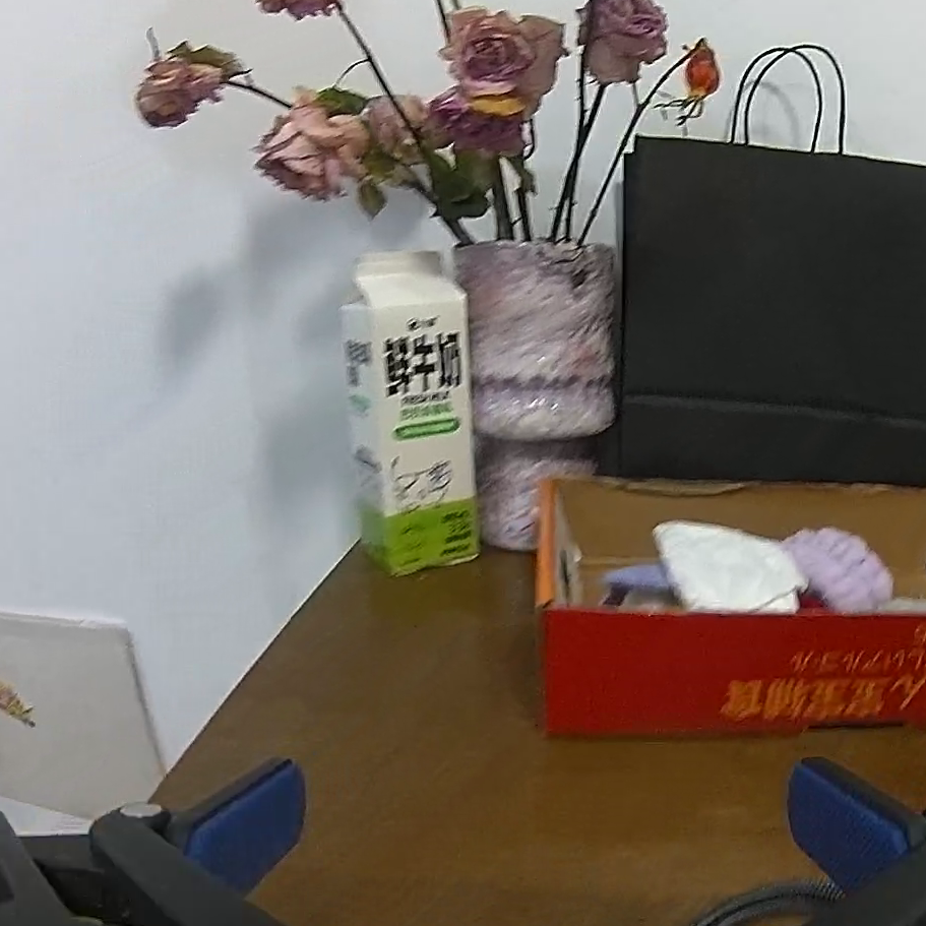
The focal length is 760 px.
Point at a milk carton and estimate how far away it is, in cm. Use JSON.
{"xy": [407, 309], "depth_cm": 49.3}
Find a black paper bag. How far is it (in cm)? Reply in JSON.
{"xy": [785, 332], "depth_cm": 52.3}
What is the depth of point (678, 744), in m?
0.360
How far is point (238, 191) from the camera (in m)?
0.613
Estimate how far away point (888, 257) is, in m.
0.485
